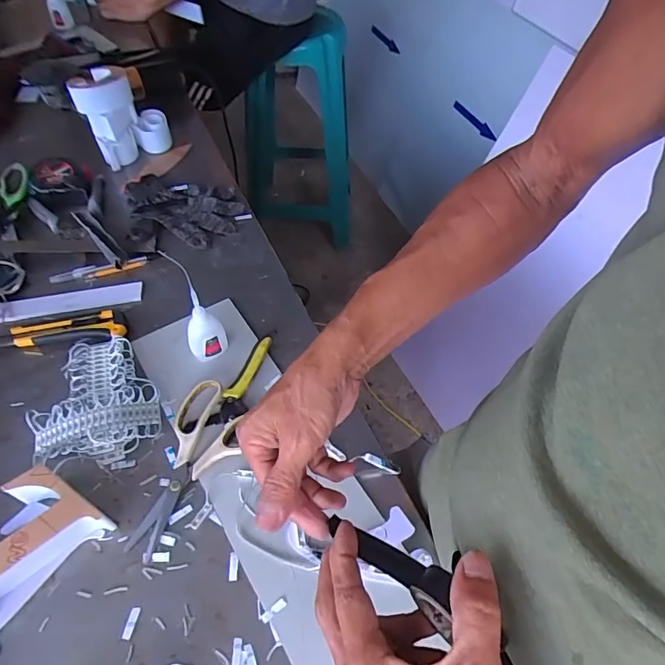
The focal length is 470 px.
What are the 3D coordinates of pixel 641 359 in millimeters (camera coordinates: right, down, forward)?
(151, 13, 231)

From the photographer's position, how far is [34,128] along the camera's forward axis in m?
0.86

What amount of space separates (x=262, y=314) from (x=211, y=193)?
0.26 meters

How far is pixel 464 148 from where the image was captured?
186.7cm

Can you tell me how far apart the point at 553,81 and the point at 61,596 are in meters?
1.24

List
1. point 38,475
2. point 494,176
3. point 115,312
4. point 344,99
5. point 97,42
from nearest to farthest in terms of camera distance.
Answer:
point 494,176, point 38,475, point 115,312, point 97,42, point 344,99

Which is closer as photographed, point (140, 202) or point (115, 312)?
point (115, 312)

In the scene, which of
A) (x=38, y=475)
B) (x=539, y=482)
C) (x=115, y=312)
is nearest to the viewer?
(x=539, y=482)

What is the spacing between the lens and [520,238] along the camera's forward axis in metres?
0.39

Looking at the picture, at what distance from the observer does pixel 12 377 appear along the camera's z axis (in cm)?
56.8

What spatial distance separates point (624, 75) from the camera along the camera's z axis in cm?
25.7

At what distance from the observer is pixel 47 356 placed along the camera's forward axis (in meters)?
0.59

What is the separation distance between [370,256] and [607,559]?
162.0 centimetres

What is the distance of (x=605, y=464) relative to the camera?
248 millimetres

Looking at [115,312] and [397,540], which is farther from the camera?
[115,312]

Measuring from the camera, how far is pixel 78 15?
41.03 inches

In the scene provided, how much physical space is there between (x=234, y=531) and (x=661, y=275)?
0.42 metres

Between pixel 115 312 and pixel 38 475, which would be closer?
pixel 38 475

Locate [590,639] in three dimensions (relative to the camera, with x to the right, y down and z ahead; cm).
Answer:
(12.7, 15.1, 23.3)

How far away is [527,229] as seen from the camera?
15.45 inches

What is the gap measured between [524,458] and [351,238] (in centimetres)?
177.1

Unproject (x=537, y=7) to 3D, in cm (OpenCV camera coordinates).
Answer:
(56.0, -88.7, 128.9)

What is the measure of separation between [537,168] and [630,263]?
162mm
